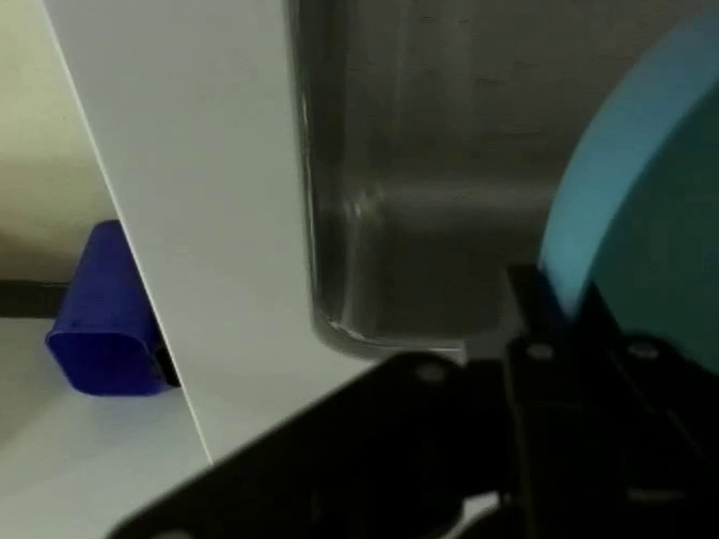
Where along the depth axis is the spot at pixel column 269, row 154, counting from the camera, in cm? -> Around 39.2 centimetres.
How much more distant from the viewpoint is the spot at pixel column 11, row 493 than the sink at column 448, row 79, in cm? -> Around 71.4 centimetres.
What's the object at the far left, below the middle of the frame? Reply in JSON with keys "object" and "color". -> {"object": "bin", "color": "blue"}
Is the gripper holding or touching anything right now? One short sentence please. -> The gripper is holding the rim of a light blue, round dish-like object.
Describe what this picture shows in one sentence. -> A wrist-camera view of a black gripper with a light blue round item over a metal sink set in a white counter, with a blue bin on the floor beyond the counter edge.
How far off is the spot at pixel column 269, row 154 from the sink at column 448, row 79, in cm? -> Around 16.6 centimetres.
